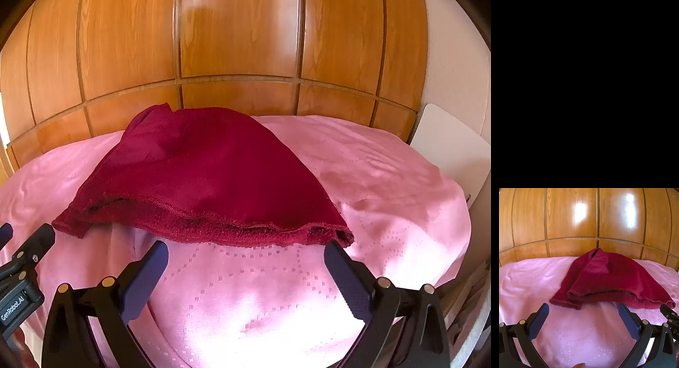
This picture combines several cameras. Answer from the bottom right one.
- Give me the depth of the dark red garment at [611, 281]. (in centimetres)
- about 24.5 centimetres
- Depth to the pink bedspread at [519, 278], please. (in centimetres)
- about 32.6 centimetres
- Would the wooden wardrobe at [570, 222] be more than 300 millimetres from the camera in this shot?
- yes
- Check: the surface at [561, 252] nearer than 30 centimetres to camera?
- no
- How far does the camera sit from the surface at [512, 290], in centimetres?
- about 24.3 centimetres
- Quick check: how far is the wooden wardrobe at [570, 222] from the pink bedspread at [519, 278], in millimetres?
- about 442 millimetres
